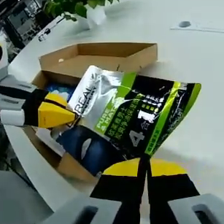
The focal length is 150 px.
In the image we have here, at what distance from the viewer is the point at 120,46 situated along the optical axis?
36.6cm

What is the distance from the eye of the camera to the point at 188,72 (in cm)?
28.3

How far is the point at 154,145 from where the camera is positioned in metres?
0.13

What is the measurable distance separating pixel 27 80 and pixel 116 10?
1.972 feet

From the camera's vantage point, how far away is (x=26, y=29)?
4494 mm

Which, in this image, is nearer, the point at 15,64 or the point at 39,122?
the point at 39,122

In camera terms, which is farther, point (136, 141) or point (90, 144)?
point (90, 144)

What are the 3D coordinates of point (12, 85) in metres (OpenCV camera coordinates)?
(-0.147, -0.031, 0.189)

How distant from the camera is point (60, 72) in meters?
0.34

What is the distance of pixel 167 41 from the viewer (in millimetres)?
366

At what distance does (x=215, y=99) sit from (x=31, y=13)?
6.95m

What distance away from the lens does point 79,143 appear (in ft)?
0.56

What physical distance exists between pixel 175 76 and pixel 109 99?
0.19 m

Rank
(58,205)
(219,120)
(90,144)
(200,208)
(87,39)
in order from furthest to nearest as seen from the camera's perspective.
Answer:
(87,39) → (58,205) → (219,120) → (90,144) → (200,208)

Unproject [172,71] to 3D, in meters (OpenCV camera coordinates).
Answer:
(0.129, -0.088, 0.304)

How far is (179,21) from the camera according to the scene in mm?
392

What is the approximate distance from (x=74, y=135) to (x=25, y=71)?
0.87 meters
